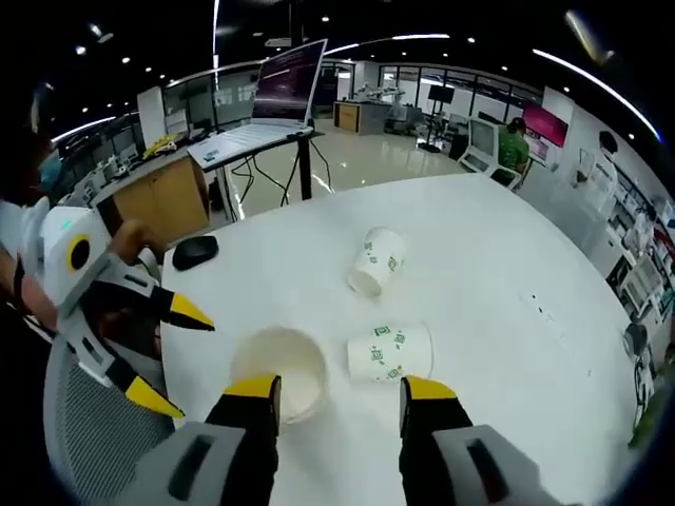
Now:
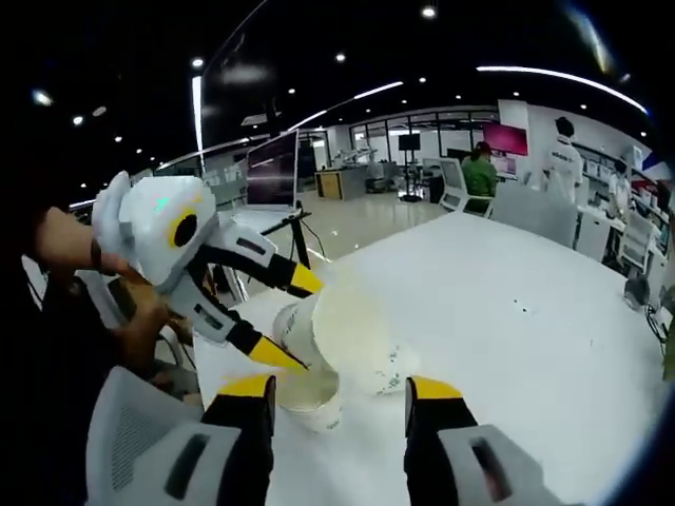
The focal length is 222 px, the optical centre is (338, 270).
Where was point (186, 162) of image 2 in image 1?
[198, 80]
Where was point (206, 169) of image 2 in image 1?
[219, 86]
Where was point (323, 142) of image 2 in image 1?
[349, 74]
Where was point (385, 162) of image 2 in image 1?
[410, 107]
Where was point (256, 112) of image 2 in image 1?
[282, 35]
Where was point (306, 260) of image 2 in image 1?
[308, 186]
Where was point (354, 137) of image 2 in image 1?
[383, 76]
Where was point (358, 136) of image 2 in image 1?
[387, 76]
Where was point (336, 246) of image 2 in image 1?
[342, 177]
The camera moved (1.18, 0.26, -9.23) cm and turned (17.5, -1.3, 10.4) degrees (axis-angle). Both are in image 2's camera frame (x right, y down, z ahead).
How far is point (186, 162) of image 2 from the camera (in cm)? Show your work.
Same point in image 1: (198, 80)
Lens distortion: too large to triangulate
Depth: about 432.4 cm
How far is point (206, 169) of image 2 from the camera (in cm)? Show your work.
Same point in image 1: (219, 86)
Lens distortion: too large to triangulate
Depth: about 458.0 cm
